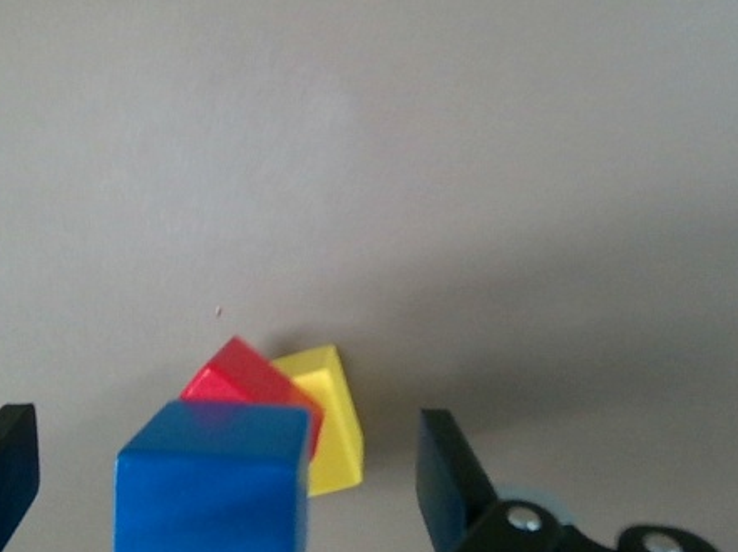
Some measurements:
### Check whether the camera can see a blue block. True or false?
True

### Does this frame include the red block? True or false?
True

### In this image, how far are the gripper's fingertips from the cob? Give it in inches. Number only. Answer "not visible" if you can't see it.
not visible

